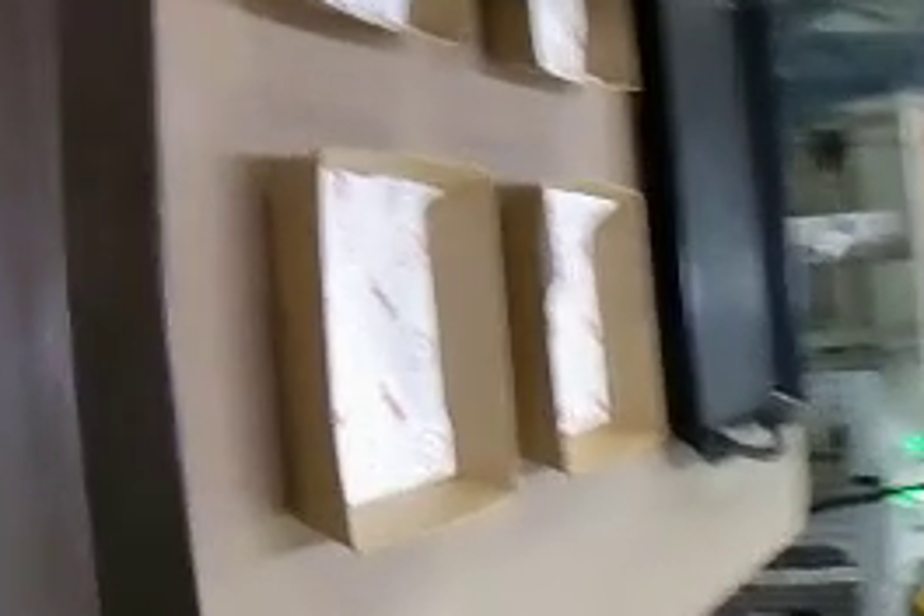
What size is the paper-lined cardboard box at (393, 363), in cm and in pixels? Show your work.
True span ≈ 15.5 cm
Edge pixels: (378, 154), (407, 538)
Apparent span = √((407 − 378)² + (538 − 154)²) = 385 px
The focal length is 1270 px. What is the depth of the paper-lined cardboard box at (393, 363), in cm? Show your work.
Depth = focal length × true span ÷ apparent span = 1270 × 15.5 ÷ 385 = 51.1 cm
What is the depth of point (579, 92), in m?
0.738
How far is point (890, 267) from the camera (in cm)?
258.4
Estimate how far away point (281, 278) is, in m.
0.452
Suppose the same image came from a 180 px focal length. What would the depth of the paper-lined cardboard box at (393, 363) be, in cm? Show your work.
Depth = focal length × true span ÷ apparent span = 180 × 15.5 ÷ 385 = 7.2 cm
